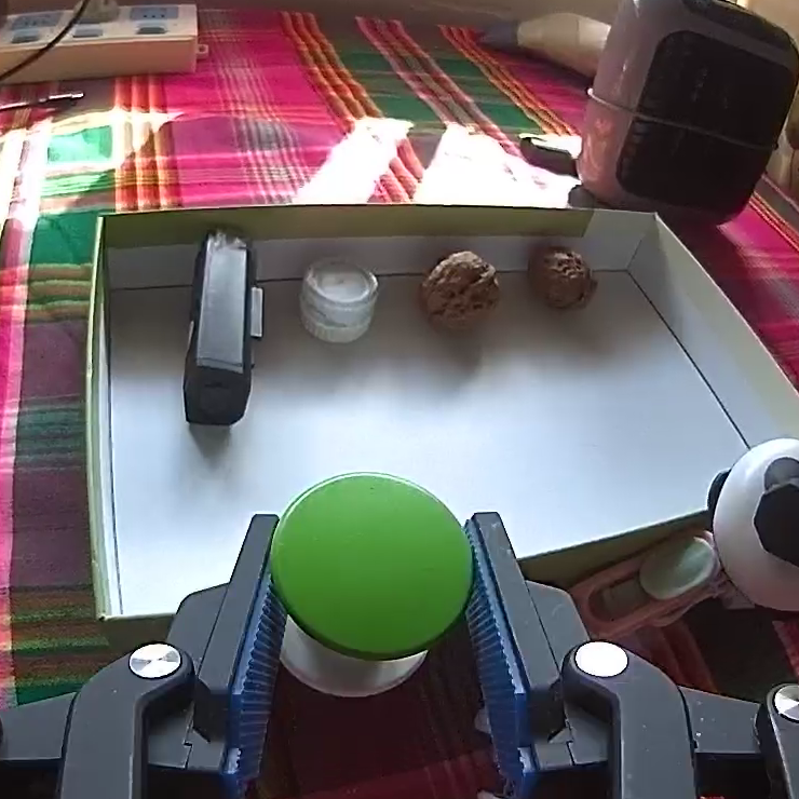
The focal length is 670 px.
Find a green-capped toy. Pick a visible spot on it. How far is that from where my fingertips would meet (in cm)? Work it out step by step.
Where the fingertips would meet: pixel (372, 536), depth ≈ 13.1 cm
Green-capped toy: pixel (373, 565), depth ≈ 10.1 cm
Forward = object depth − fingertip depth = 10.1 − 13.1 = -3.0 cm
Right of the fingertips ≈ 0.0 cm
Down from the fingertips ≈ -0.3 cm
Distance = √(forward² + right² + down²) = √((-3.0)² + 0.0² + (-0.3)²) = 3.0 cm
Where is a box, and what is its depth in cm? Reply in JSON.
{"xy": [700, 376], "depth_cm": 26.3}
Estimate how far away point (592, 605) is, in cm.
16.5
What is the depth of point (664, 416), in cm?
24.1
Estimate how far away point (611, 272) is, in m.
0.301
